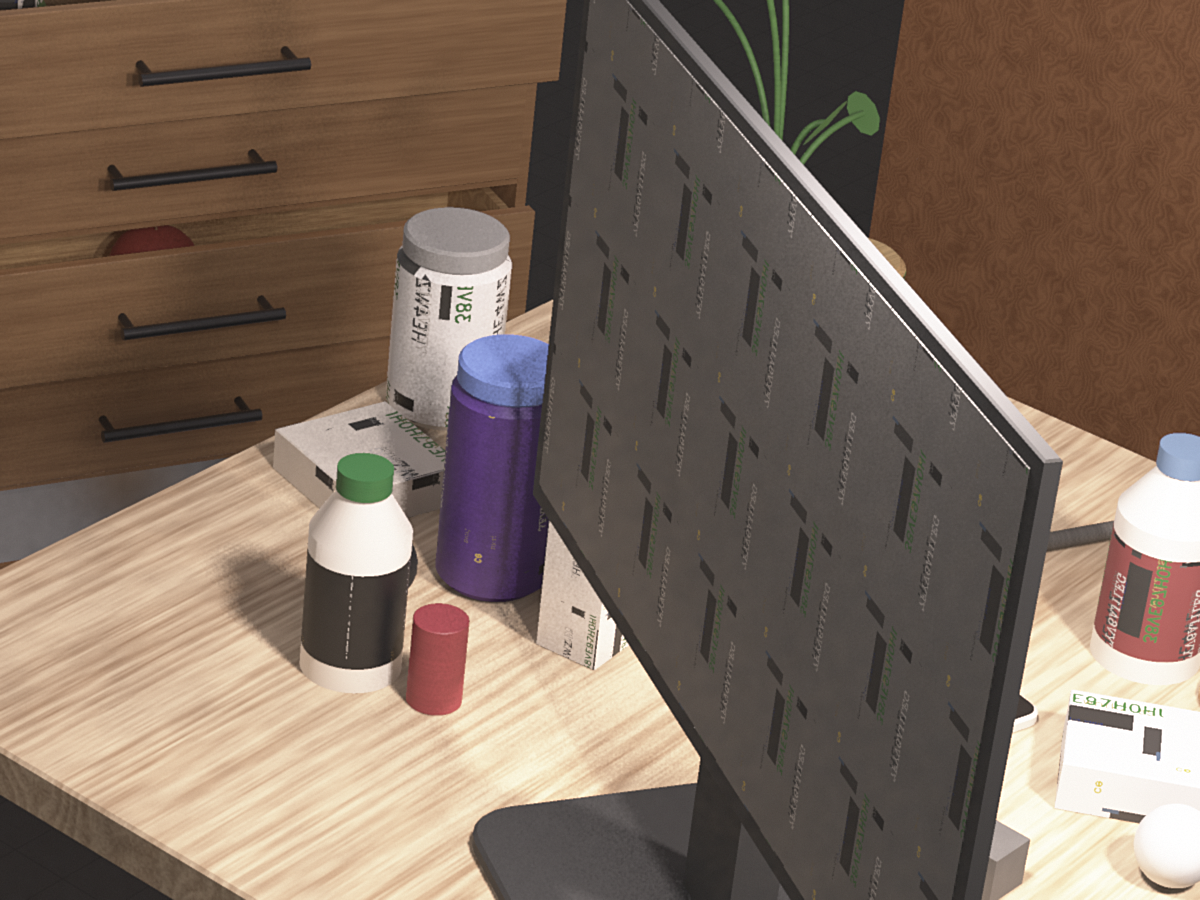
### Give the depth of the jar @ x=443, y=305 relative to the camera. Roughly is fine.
2.2 m.

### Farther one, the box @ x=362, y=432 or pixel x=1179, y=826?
The box @ x=362, y=432.

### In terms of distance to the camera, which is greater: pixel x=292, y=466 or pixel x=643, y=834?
Pixel x=292, y=466.

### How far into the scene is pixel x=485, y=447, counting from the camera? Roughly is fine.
2.0 m.

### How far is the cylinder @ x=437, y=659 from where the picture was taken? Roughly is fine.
1.9 m.

